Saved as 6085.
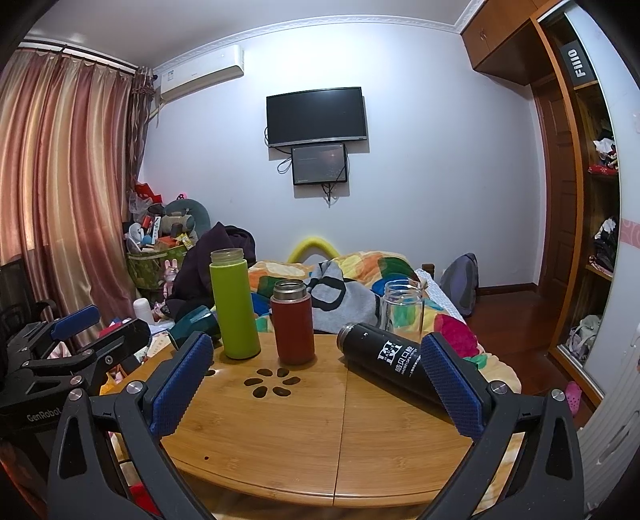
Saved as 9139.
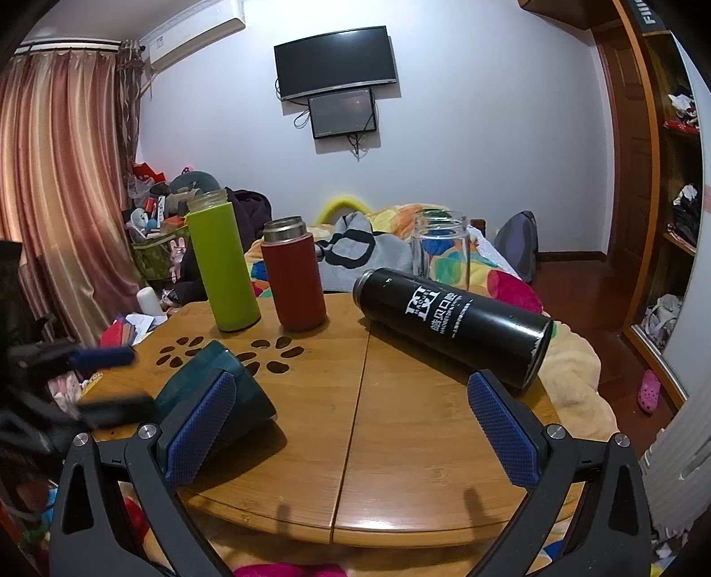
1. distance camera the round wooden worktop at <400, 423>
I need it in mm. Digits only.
185
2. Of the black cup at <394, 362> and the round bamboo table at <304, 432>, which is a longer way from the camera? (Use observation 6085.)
black cup
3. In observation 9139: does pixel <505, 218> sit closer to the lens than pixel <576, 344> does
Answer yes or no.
No.
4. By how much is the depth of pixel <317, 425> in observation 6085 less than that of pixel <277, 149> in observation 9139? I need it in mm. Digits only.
1420
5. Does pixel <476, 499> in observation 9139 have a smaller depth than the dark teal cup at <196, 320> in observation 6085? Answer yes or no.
Yes.
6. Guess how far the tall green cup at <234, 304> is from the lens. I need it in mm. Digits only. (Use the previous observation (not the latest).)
371
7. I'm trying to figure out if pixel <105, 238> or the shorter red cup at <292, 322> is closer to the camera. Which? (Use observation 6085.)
shorter red cup at <292, 322>
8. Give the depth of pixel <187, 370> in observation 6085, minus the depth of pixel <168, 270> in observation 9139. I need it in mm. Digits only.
-1514
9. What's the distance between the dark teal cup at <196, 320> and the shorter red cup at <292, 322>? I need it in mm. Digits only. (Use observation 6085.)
192
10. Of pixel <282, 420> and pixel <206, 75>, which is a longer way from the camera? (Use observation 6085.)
pixel <206, 75>
